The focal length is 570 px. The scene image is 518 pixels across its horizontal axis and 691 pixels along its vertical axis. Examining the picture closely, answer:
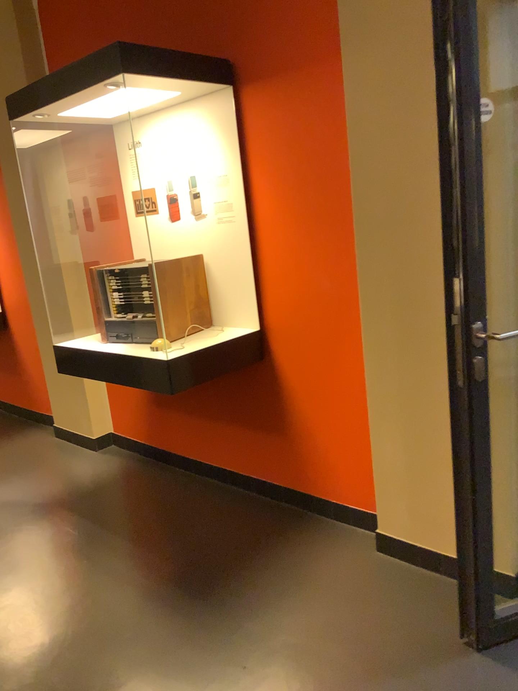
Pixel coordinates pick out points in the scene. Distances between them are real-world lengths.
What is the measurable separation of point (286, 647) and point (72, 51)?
10.3ft

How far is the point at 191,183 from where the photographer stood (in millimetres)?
2818

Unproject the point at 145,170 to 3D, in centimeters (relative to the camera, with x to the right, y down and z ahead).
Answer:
(-59, -88, 301)

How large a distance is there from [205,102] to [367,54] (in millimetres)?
928

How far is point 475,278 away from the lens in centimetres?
163

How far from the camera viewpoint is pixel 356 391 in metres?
2.46

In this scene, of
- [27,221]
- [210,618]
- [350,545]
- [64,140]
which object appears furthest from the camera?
[27,221]

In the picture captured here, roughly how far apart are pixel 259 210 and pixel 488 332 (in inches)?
45.6

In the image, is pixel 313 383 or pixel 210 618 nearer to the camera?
pixel 210 618

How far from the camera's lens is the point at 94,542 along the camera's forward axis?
8.87 feet

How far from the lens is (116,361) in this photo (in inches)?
100

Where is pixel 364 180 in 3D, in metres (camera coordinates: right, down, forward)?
(0.39, -0.57, 2.08)

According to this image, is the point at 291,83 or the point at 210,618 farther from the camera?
the point at 291,83

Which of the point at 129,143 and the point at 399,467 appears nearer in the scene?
the point at 399,467

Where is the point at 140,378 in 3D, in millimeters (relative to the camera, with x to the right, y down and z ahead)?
(-505, 172, 2461)

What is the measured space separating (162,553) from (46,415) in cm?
245

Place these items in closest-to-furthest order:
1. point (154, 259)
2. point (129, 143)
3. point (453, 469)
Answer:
point (453, 469)
point (154, 259)
point (129, 143)

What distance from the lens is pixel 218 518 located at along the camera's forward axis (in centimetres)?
283

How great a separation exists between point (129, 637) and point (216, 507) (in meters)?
0.94

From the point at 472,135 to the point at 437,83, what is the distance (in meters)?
0.20

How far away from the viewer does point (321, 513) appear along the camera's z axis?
2.74m

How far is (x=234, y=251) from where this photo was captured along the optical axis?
8.85ft

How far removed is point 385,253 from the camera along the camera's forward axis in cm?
209
